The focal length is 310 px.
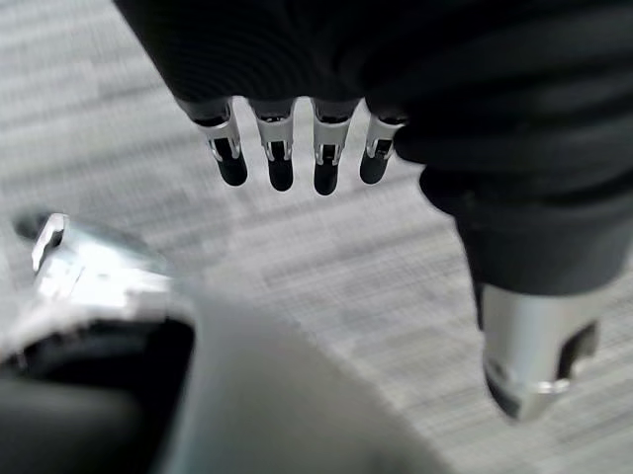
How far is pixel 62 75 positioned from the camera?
0.573m

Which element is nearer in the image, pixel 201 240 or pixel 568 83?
pixel 568 83

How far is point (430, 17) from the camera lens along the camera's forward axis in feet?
0.129

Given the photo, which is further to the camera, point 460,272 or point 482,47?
point 460,272

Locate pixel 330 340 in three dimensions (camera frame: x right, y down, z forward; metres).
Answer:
(0.014, 0.165, 0.595)

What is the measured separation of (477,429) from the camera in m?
0.620

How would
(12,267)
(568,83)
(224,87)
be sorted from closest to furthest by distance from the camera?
1. (568,83)
2. (224,87)
3. (12,267)

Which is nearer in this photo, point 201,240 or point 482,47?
point 482,47

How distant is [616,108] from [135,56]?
763 millimetres

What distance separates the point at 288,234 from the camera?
1.954 feet

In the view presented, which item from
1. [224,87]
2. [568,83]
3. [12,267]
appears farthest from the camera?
[12,267]

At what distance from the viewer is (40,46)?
572 mm

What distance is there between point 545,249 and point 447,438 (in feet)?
2.287

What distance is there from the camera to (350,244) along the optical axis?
608 mm

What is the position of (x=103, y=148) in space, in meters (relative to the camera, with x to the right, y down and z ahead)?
(-0.404, -0.196, 0.570)

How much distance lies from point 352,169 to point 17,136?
0.619 metres

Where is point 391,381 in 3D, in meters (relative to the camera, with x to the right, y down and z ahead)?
(0.132, 0.248, 0.605)

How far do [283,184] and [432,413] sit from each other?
0.590m

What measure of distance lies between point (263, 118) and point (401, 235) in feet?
1.687

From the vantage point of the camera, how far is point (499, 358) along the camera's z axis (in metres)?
0.075

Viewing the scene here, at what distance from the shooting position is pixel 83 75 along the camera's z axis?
0.576 metres

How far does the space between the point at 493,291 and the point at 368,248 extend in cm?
54.4

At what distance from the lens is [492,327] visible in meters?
0.075
